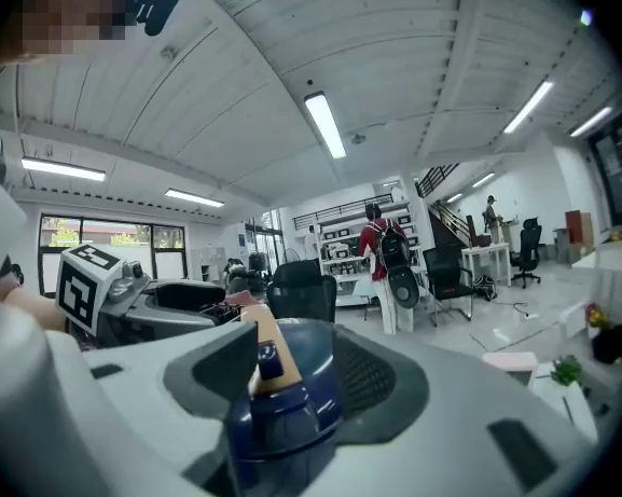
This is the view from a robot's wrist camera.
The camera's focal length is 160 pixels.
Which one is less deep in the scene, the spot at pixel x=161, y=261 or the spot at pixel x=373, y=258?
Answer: The spot at pixel x=373, y=258.
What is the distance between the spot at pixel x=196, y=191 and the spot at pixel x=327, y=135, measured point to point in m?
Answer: Around 2.82m.
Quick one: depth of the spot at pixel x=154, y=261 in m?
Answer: Around 2.98m.
